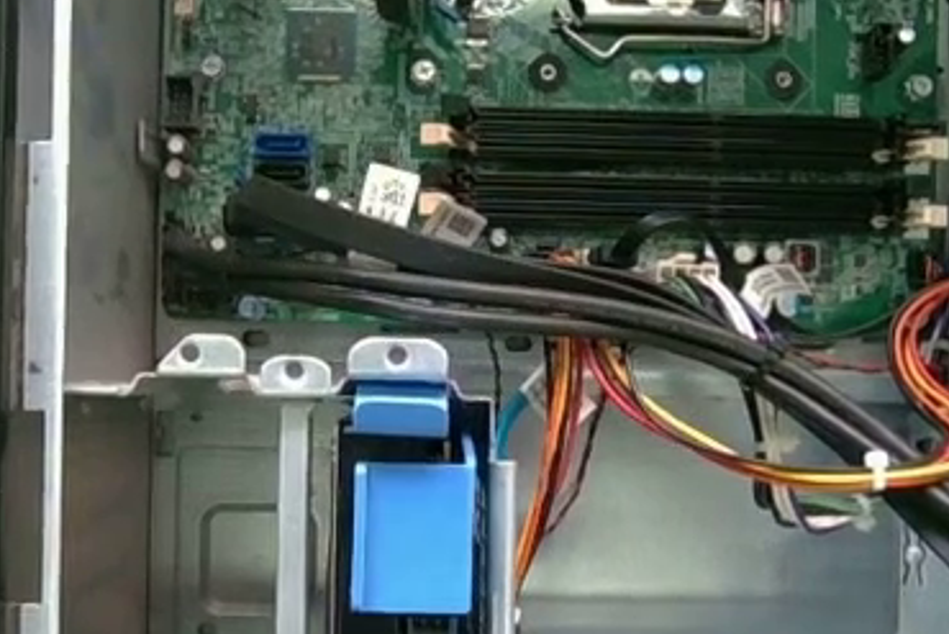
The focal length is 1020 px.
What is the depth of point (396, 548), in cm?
17.7
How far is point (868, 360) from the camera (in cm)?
32.0
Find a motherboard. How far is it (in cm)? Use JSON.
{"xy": [514, 3], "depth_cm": 31.8}
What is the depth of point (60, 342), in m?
0.17
